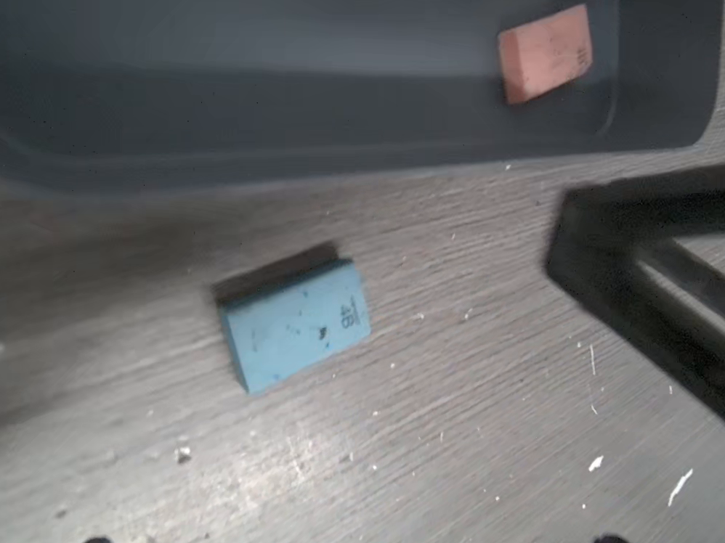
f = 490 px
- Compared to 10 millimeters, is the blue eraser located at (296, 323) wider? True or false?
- true
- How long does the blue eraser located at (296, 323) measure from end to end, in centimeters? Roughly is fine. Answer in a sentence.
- The length of the blue eraser located at (296, 323) is about 4 centimeters.
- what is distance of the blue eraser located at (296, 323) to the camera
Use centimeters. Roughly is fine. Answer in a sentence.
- In camera coordinates, the blue eraser located at (296, 323) has a depth of 14 centimeters.
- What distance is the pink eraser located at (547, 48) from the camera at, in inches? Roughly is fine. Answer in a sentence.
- The camera is separated from the pink eraser located at (547, 48) by 7 inches.
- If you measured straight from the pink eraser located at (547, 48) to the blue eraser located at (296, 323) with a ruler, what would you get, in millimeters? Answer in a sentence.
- The actual distance between the pink eraser located at (547, 48) and the blue eraser located at (296, 323) is close to 139 millimeters.
